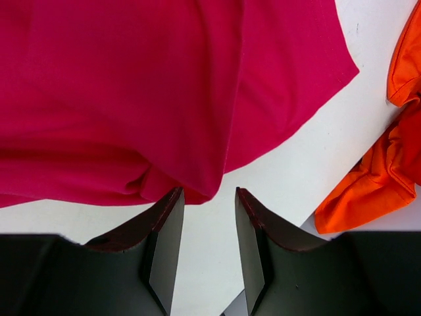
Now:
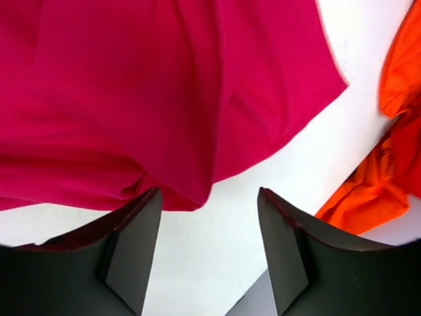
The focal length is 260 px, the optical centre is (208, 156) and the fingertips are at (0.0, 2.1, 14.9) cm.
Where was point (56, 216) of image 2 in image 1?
[58, 213]
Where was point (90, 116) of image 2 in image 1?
[93, 107]
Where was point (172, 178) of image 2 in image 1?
[181, 170]
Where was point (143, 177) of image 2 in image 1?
[148, 170]
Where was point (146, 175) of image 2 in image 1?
[151, 168]
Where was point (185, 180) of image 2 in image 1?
[194, 171]
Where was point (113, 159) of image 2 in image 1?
[116, 152]
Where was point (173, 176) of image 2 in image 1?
[183, 168]
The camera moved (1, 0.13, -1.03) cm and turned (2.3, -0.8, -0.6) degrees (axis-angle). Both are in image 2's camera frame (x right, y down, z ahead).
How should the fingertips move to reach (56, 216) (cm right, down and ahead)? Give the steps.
Same point in image 1: (58, 213)
Lens distortion: small
Without the rotation = (58, 213) rotated by (-2.3, 0.8, 0.6) degrees = (61, 222)
Disparity in y = 222 − 216 = 6 px, too small to triangulate
Depth ≈ 22.4 cm
Right of the camera = (x − centre x) × depth / focal length = (56 − 208) × 22.4 / 260 = -13.1 cm
Down from the camera = (y − centre y) × depth / focal length = (216 − 156) × 22.4 / 260 = 5.2 cm
Offset = (right, down, depth) − fingertips = (-13.1, 5.2, 22.4) − (0.0, 2.1, 14.9) = (-13.1, 3.1, 7.5) cm
Between the fingers? no
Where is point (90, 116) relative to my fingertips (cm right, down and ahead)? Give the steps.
Same point in image 1: (93, 107)
Lens distortion: small
Without the rotation = (93, 107) rotated by (-2.3, 0.8, 0.6) degrees = (99, 117)
Disparity in x = 99 − 90 = 9 px, too small to triangulate
Depth ≈ 16.8 cm
Right of the camera = (x − centre x) × depth / focal length = (90 − 208) × 16.8 / 260 = -7.6 cm
Down from the camera = (y − centre y) × depth / focal length = (116 − 156) × 16.8 / 260 = -2.6 cm
Offset = (right, down, depth) − fingertips = (-7.6, -2.6, 16.8) − (0.0, 2.1, 14.9) = (-7.6, -4.7, 1.9) cm
Between the fingers? no
